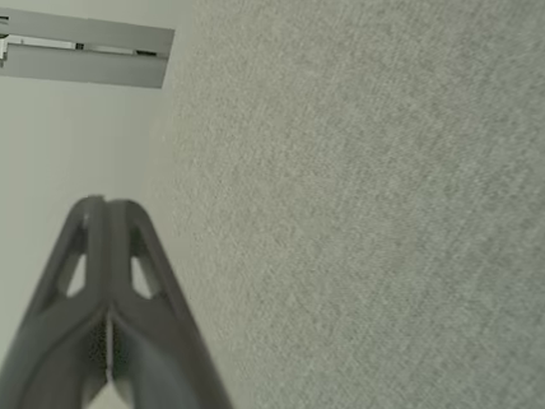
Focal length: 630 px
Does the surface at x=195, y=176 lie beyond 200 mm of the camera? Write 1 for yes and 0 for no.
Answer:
1
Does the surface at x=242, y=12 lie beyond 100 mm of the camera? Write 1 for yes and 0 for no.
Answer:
1
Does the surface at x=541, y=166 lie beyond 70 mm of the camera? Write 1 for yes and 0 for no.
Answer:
1
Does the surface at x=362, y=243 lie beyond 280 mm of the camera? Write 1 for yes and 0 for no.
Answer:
0
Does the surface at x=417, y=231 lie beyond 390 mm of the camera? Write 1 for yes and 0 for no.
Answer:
0
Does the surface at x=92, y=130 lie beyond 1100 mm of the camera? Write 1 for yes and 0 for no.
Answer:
0
